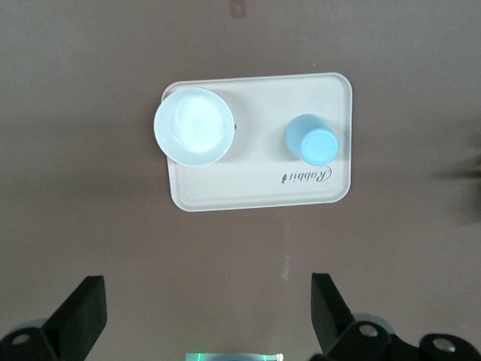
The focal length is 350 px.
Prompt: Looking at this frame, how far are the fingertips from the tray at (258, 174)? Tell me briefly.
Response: My estimate: 0.432 meters.

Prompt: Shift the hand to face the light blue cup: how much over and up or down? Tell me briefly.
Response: About 0.121 meters right and 0.046 meters up.

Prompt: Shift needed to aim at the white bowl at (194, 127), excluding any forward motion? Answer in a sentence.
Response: The offset is 0.050 meters left and 0.062 meters up.

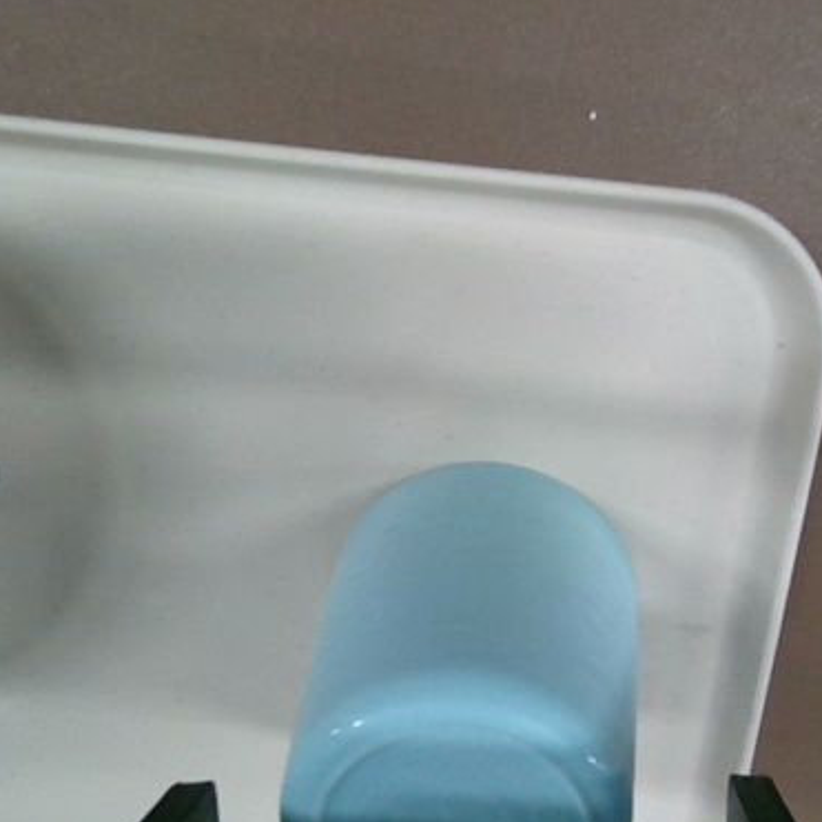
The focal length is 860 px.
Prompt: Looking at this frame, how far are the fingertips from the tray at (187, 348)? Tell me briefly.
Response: My estimate: 0.113 meters.

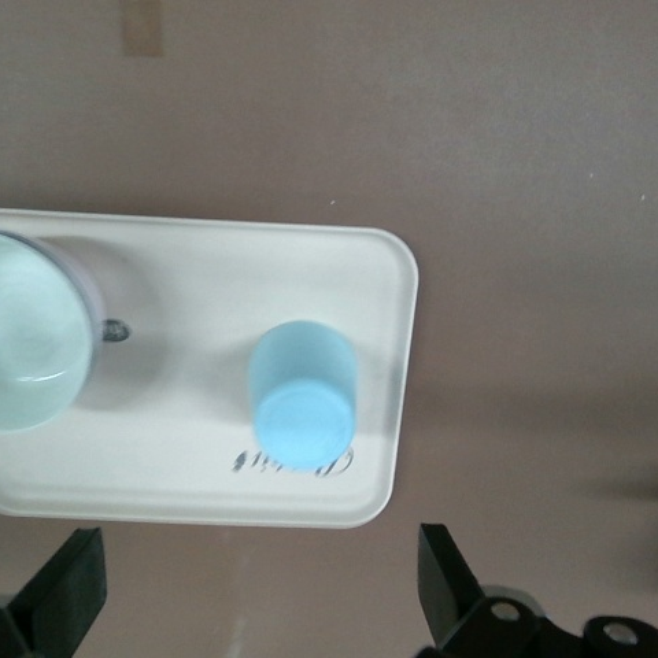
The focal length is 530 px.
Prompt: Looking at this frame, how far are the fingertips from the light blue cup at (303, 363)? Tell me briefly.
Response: My estimate: 0.145 meters.

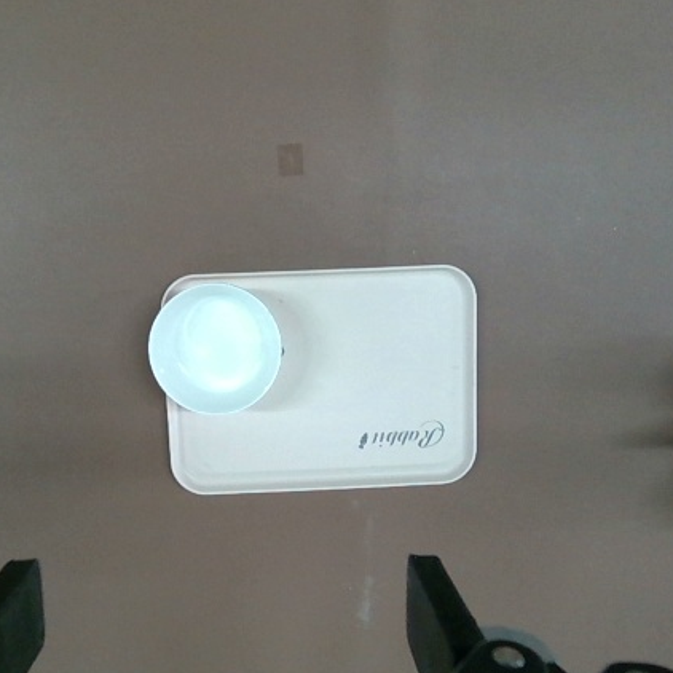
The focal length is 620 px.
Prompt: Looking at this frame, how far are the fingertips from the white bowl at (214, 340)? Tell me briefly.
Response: My estimate: 0.430 meters.

